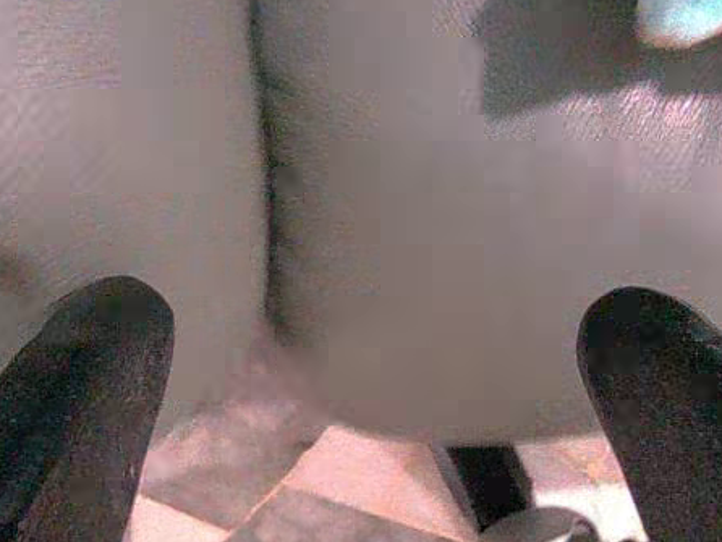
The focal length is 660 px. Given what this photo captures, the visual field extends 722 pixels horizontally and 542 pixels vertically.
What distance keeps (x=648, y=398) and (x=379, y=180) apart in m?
0.099

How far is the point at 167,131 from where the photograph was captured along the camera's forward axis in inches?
5.28

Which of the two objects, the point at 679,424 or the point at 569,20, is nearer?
the point at 679,424

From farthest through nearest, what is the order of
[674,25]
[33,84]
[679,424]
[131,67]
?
[674,25] > [131,67] > [33,84] > [679,424]

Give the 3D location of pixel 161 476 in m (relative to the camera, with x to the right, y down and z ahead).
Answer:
(-0.204, 0.209, 0.657)

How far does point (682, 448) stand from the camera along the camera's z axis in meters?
0.078

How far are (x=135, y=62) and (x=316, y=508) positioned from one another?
1.895 feet

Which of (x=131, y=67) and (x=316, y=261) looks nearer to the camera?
(x=131, y=67)

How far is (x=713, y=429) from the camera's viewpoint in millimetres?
72

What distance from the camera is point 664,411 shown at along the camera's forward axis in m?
0.082

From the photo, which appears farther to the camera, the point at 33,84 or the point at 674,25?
the point at 674,25

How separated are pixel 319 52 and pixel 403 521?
546mm

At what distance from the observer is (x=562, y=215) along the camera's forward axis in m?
0.173

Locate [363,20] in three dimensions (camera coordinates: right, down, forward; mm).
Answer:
(0, -64, 166)

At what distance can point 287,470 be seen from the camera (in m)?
0.640

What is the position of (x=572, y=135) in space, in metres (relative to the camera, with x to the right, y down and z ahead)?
(0.053, -0.034, 0.166)

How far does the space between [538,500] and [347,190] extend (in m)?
0.527

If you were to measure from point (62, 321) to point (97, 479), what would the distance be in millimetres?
22

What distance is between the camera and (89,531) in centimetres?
7.0

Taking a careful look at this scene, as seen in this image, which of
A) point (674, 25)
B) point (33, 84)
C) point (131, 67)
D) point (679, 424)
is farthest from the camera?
point (674, 25)

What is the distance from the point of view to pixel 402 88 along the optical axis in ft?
0.542

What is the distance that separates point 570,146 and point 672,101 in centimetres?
2.7

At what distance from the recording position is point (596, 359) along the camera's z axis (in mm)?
100
